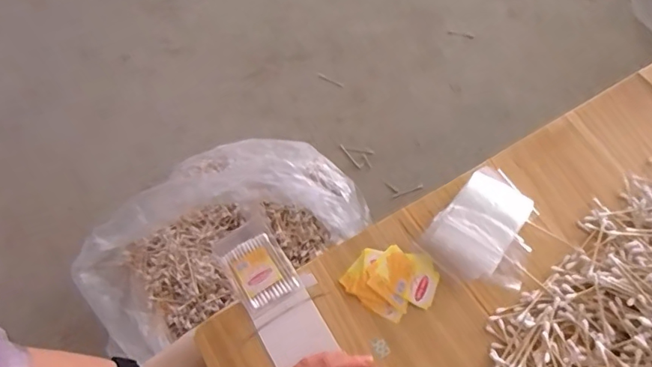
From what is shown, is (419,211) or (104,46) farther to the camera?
(104,46)

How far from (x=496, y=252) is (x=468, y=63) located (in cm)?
87.2

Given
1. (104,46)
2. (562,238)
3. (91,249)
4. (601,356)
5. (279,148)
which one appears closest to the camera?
(601,356)

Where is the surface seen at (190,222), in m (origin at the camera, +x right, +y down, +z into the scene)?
(-0.249, 0.072, 0.898)

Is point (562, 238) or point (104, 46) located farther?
point (104, 46)

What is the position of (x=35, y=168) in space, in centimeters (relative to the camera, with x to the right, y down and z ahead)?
(-72.5, -3.8, 121.8)

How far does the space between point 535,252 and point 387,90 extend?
0.784 m

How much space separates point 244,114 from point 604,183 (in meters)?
0.872

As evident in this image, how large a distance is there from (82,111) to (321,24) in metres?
0.685

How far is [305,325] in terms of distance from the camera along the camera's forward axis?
0.480m

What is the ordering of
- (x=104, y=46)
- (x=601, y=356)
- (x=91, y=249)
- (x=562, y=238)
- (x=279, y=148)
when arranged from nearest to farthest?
(x=601, y=356) < (x=562, y=238) < (x=91, y=249) < (x=279, y=148) < (x=104, y=46)

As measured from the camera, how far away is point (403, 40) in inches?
50.77

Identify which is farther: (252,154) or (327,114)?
(327,114)

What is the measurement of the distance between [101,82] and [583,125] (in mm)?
1224

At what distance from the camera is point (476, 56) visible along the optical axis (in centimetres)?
123.4

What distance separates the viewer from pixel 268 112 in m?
1.208

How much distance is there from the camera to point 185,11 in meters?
1.304

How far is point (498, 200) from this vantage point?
49.1cm

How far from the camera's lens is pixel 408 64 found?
4.089 feet

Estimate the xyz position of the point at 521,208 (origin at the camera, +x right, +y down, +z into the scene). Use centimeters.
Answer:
(20.0, 2.6, 49.7)

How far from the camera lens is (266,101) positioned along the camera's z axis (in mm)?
1216

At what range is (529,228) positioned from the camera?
50.4 centimetres

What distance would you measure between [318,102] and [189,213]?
0.449 meters
